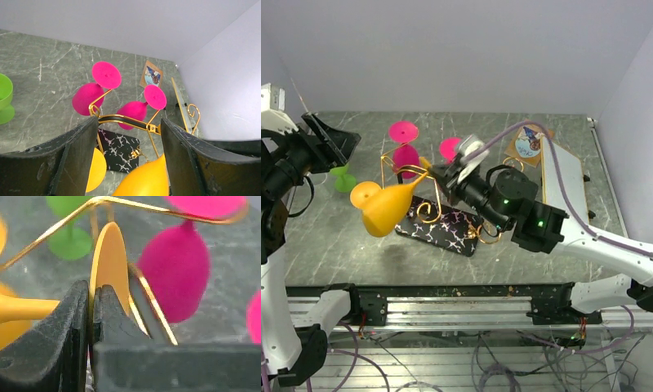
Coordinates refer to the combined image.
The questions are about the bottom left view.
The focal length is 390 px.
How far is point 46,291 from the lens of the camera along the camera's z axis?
2.023ft

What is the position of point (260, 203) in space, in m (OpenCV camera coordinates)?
(0.255, -0.178, 0.769)

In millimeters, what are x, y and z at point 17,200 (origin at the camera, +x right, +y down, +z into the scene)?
(-152, -125, 510)

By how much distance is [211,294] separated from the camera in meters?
0.647

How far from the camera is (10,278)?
2.041ft

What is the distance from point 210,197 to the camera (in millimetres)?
327

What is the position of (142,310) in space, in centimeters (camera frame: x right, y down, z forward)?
(0.8, 1.1, 27.6)

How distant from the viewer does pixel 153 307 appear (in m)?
0.278

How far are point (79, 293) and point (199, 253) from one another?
0.275 m

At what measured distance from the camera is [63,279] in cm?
63.3

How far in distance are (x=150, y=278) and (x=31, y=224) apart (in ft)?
1.201

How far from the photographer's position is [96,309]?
0.379 feet

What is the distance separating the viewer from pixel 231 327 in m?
0.615

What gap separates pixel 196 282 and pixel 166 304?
41 mm

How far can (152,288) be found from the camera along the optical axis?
1.358ft
